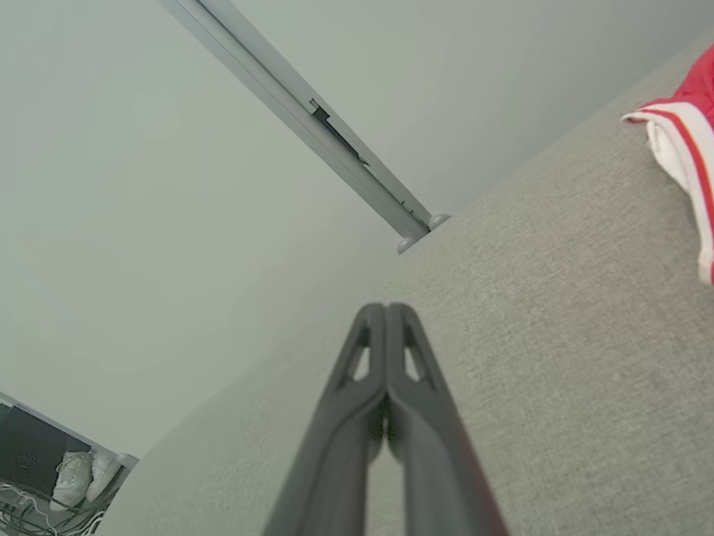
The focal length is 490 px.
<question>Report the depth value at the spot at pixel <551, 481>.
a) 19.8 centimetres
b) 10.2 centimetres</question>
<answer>a</answer>
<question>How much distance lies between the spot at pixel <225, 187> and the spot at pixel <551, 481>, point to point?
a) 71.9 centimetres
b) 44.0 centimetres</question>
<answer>a</answer>
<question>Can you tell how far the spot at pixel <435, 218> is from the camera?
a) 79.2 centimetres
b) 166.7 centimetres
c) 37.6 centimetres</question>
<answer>a</answer>
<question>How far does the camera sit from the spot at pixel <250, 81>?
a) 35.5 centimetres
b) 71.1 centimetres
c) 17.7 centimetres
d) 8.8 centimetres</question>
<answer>b</answer>
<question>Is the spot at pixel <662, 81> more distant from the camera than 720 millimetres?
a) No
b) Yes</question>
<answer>a</answer>
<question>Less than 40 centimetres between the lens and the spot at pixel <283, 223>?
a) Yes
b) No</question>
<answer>b</answer>
